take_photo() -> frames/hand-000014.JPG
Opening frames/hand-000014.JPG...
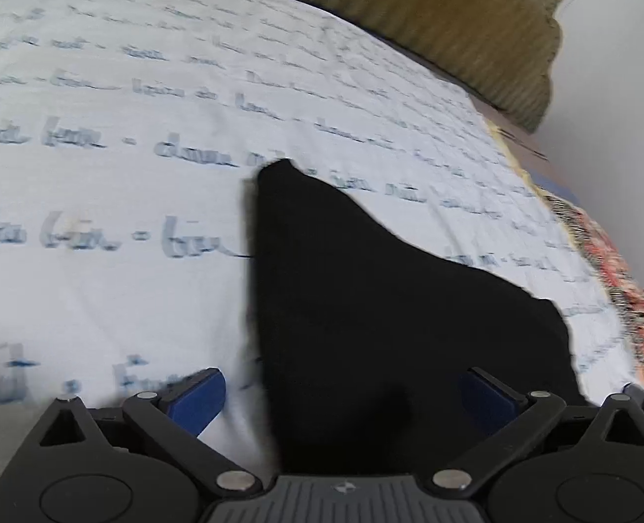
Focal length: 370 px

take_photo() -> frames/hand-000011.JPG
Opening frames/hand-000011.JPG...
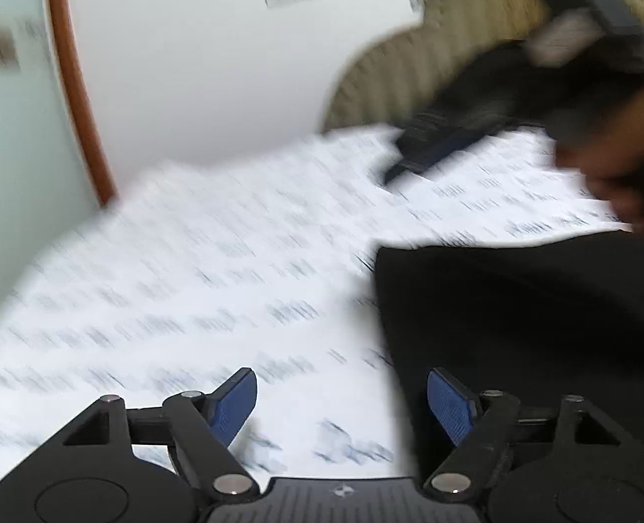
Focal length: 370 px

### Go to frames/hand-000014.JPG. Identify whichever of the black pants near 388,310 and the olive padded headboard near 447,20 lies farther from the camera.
The olive padded headboard.

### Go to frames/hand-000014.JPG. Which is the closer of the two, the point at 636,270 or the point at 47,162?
The point at 47,162.

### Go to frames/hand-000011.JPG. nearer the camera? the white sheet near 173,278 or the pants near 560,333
The pants.

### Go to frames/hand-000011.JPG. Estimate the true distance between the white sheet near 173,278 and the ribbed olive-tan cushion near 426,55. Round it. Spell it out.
One hundred centimetres.

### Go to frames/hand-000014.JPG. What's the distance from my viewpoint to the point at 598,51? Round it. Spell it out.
One hundred twenty-eight centimetres.

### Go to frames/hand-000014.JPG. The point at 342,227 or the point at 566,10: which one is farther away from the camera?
The point at 566,10.

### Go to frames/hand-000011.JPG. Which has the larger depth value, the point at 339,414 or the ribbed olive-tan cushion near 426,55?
The ribbed olive-tan cushion near 426,55.

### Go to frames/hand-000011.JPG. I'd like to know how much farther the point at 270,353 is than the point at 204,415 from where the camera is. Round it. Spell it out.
Thirteen centimetres.

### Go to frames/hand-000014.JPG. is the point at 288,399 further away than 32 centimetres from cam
Nope.

